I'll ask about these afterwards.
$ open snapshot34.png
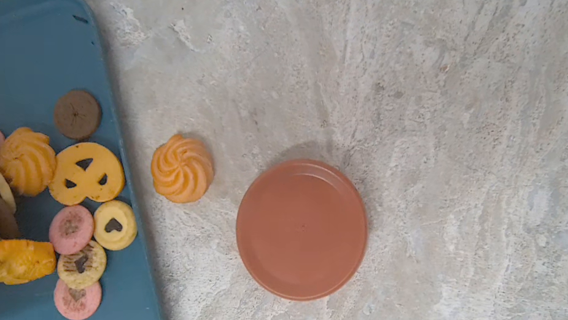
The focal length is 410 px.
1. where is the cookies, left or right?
left
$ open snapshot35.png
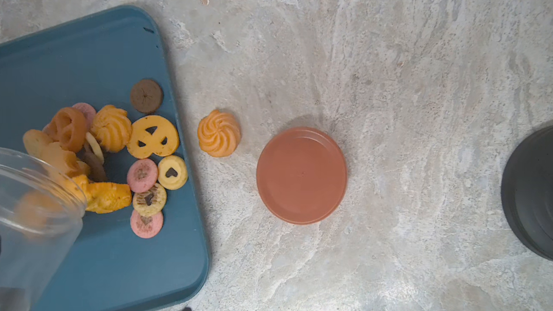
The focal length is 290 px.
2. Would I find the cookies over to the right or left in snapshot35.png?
left
